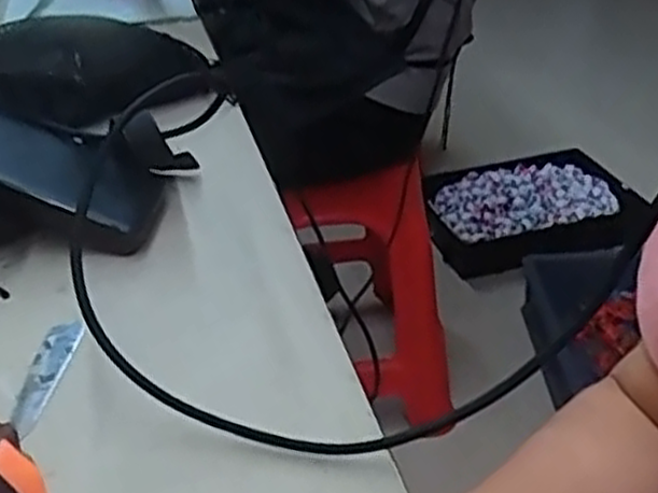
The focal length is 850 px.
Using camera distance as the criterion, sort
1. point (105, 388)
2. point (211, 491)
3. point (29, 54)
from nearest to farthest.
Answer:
1. point (211, 491)
2. point (105, 388)
3. point (29, 54)

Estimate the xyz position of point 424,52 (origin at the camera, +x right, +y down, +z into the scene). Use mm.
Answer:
(121, -245, 1072)

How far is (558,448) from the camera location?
1.096 ft

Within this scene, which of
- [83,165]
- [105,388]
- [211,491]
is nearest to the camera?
[211,491]

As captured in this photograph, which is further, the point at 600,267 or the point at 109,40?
the point at 600,267

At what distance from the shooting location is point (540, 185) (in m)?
1.849

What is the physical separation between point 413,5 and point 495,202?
84.8 cm

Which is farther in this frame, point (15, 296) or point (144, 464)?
point (15, 296)

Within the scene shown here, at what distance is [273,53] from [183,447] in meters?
0.767

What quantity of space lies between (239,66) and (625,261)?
3.103 ft

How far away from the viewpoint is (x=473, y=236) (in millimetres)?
1782

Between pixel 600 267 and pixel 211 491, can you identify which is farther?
pixel 600 267

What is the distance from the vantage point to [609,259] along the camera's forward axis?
168.5 cm

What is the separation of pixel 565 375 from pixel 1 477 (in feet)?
4.188

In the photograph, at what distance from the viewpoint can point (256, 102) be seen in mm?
1052

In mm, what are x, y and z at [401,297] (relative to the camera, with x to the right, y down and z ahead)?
(115, 81, 1351)

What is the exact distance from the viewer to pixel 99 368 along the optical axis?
1.486ft

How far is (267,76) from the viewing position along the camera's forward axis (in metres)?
1.074

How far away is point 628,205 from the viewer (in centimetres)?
187.5

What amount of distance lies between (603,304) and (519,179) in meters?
0.390

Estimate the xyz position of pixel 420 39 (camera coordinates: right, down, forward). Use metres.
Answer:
(0.114, -0.259, 1.062)

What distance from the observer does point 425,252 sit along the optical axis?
1335 millimetres

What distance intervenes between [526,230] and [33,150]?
53.23 inches
